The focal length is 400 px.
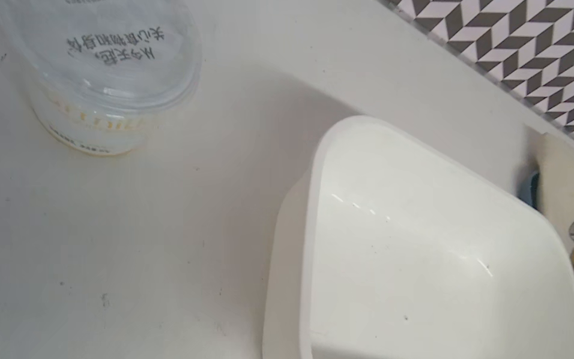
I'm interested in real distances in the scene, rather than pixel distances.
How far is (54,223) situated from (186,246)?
63 mm

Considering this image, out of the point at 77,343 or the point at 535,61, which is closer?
the point at 77,343

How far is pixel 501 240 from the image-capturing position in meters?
0.334

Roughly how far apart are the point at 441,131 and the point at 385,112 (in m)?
0.072

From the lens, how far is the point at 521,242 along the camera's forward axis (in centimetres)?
33.0

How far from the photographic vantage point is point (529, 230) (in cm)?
32.3

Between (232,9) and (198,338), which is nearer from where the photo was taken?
(198,338)

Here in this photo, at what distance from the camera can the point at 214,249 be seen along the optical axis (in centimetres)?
23.1

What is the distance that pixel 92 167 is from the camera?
216 millimetres

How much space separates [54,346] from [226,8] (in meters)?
0.237

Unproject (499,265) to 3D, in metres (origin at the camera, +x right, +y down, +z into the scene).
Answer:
(0.190, 0.073, 0.347)

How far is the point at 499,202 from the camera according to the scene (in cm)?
30.6

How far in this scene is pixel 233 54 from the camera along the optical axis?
302 millimetres

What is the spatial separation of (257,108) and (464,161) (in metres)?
0.230

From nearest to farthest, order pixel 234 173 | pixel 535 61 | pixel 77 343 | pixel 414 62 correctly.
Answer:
pixel 77 343, pixel 234 173, pixel 414 62, pixel 535 61

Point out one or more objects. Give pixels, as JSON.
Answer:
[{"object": "small clear lidded plastic cup", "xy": [101, 48]}]

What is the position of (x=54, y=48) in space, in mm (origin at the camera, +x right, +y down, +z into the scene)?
(-89, -45, 171)

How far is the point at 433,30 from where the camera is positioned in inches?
18.57
